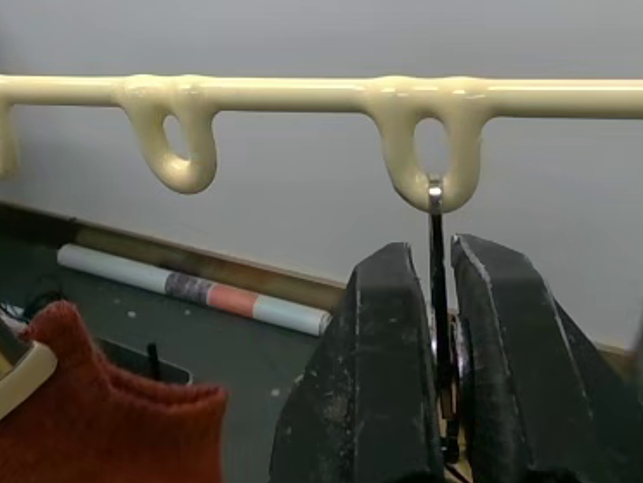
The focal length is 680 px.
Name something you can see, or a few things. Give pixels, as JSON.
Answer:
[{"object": "thin metal clip", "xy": [437, 279]}]

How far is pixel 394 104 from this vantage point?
10.5 centimetres

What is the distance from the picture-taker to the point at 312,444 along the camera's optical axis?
6.7cm

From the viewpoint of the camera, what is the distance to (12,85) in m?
0.13

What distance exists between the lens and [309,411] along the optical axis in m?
0.07

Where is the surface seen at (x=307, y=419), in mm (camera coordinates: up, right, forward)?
(-18, -1, 70)

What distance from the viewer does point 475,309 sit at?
81mm

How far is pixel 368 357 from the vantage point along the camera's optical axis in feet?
0.24

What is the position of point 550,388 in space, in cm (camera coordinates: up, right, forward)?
(-1.5, 2.3, 6.7)

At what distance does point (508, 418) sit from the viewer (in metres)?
0.07

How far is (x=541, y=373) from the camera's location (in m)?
0.07
